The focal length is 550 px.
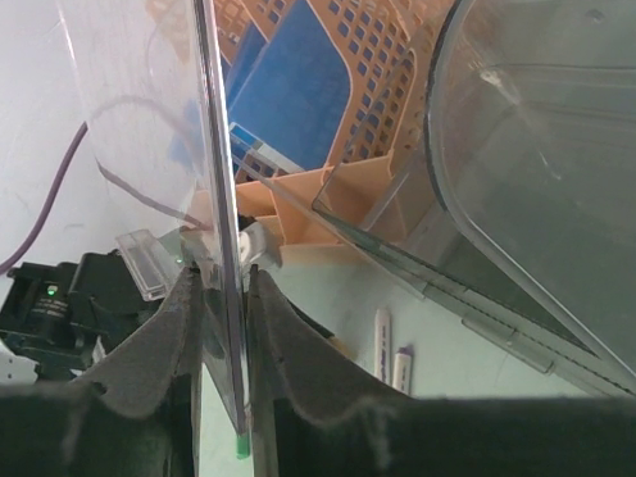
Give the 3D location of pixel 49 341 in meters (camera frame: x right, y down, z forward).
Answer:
(-0.210, 0.081, 0.411)

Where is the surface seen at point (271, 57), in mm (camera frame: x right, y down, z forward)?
(-52, -197, 589)

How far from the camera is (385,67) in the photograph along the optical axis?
2.033 ft

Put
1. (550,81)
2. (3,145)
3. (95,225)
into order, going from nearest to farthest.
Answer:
(550,81) < (3,145) < (95,225)

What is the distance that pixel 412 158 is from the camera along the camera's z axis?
0.51 meters

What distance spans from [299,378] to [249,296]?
4.4cm

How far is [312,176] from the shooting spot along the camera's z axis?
0.57 meters

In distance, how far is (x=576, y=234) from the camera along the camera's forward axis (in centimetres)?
40.8

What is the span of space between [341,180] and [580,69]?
0.22 meters

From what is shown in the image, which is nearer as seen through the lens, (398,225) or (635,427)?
(635,427)

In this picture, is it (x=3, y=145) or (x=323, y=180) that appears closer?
(x=323, y=180)

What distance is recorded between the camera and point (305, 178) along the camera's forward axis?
0.58 meters

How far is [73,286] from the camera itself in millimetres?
392

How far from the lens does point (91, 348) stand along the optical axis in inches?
17.02

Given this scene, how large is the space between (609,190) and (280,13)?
0.39m

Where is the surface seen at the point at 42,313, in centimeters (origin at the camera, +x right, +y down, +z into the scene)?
(-22.2, 6.1, 42.1)

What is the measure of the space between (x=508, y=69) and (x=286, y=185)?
0.26 metres

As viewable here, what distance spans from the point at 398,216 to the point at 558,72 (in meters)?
0.17

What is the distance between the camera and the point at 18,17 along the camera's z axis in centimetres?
80.0

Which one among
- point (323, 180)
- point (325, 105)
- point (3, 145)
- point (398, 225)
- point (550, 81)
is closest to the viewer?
point (550, 81)

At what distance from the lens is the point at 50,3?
817mm

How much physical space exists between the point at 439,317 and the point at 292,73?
0.30 metres

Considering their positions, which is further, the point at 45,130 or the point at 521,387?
the point at 45,130
